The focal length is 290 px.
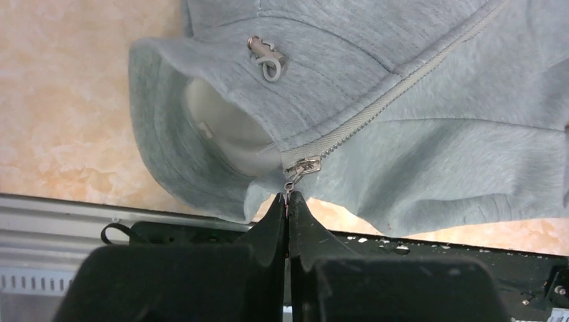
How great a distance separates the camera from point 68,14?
0.912 feet

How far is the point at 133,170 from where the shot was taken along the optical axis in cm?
33.2

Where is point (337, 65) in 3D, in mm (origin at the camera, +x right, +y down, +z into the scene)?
(36, -71, 215)

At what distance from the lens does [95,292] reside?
0.104 ft

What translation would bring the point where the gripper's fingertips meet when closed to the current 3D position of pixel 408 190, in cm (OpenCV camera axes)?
(13.2, 1.4, 17.0)

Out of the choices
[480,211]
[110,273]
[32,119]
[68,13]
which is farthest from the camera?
[480,211]

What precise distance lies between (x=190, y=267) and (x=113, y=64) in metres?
0.329

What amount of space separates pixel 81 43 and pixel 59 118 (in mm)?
86

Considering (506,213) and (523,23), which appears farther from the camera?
(506,213)

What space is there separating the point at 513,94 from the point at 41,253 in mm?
574

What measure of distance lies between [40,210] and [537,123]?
22.57 inches

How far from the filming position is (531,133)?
31.4 cm

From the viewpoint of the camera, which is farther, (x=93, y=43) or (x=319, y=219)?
(x=319, y=219)

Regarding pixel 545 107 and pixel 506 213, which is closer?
pixel 545 107

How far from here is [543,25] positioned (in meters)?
0.300

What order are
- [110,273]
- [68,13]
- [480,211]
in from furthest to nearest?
[480,211], [68,13], [110,273]

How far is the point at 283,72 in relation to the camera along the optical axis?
206mm

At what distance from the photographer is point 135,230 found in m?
0.354

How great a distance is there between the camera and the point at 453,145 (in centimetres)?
30.7

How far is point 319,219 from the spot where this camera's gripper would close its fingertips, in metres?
0.235

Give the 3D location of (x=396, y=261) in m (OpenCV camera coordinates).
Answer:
(0.013, 0.012, 0.034)

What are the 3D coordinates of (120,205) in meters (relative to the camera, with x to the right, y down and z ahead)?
(-0.201, 0.053, 0.343)

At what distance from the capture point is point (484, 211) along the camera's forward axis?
1.156 ft

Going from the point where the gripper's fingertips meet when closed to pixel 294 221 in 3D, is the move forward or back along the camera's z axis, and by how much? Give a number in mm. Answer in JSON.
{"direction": "back", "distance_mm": 46}

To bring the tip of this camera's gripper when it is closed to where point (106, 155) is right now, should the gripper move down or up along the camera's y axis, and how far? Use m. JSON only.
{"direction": "up", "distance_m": 0.026}

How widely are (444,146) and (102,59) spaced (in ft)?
1.205

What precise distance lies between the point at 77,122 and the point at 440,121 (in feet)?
1.279
